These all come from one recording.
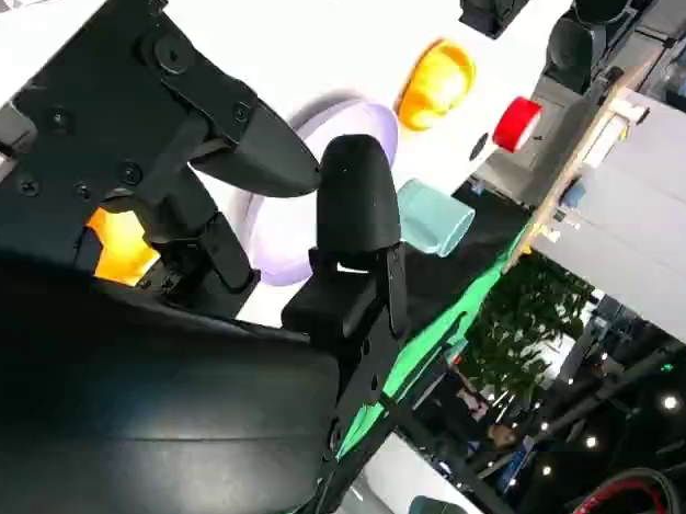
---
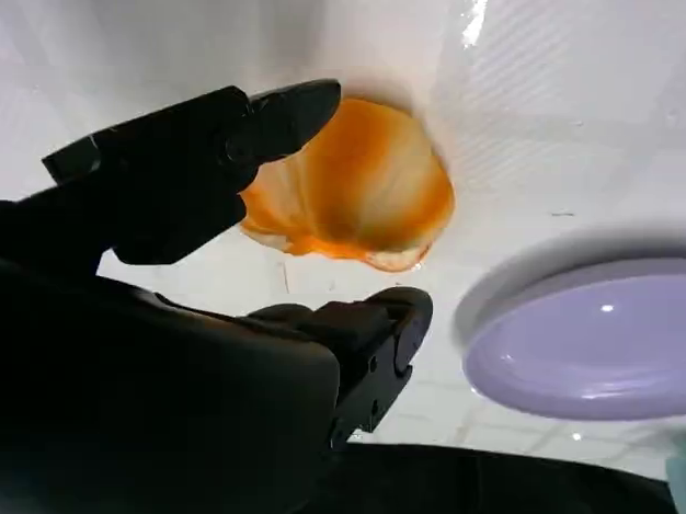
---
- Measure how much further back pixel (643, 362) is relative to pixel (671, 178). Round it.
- Approximately 0.1 m.
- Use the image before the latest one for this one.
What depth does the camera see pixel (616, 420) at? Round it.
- The camera is 4.3 m from pixel (616, 420).
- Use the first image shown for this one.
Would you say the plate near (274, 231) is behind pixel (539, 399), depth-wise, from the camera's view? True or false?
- false
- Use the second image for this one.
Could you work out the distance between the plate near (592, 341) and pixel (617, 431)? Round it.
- About 0.2 m, straight-line.
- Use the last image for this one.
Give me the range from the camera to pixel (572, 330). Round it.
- Around 0.3 m.
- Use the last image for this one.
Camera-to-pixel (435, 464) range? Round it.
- Roughly 0.8 m from the viewpoint.
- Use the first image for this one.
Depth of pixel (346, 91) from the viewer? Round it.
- Depth: 0.4 m.
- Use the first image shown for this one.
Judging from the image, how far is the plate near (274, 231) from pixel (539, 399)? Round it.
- Best guess: 4.9 m.
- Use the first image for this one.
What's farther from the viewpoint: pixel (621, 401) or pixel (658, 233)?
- It's pixel (621, 401).
